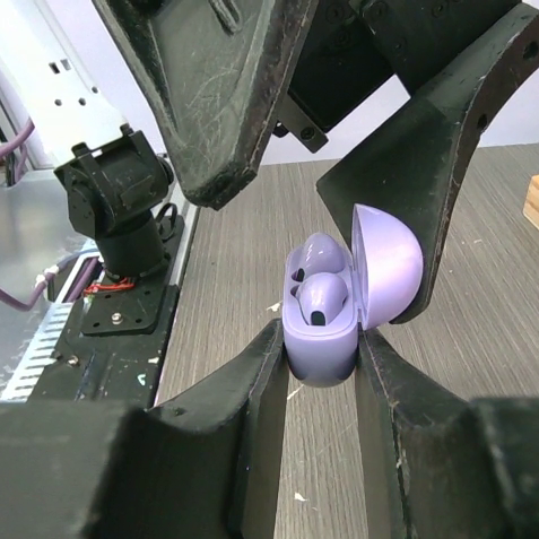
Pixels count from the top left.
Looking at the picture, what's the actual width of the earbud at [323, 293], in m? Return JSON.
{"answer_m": 0.013}
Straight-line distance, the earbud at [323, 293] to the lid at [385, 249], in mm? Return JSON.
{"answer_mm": 20}
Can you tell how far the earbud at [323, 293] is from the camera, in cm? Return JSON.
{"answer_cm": 11.5}
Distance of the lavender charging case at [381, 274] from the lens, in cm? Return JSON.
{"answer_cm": 11.1}
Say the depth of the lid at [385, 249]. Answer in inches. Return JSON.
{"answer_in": 4.5}
